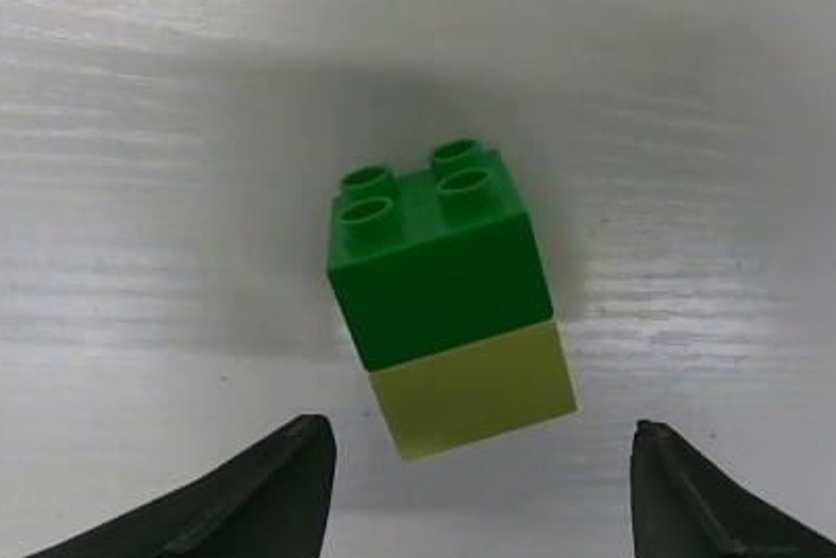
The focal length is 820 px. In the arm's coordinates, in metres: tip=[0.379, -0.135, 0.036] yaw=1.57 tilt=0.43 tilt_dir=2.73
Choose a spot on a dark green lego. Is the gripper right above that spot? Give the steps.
Dark green lego: pixel (433, 265)
Going straight down, the gripper lands at: (467, 438)
Gap right in the picture ~ -0.006 m
Gap up in the picture ~ 0.038 m
Picture right, in the arm's axes = (cos(yaw), sin(yaw)) = (cos(1.57), sin(1.57)) = (0.001, 1.000)
Picture up, in the arm's axes = (-sin(yaw), cos(yaw)) = (-1.000, 0.001)
Move = gap right * picture right + gap up * picture up = -0.006 * (0.001, 1.000) + 0.038 * (-1.000, 0.001) = (-0.038, -0.006) m
New position = tip + move = (0.379, -0.135) + (-0.038, -0.006) = (0.341, -0.141) m
Distance to move = sqrt((-0.038)**2 + (-0.006)**2) = 0.038 m
Lined up (within 0.02 m)? 0.038 >= 0.02, so no
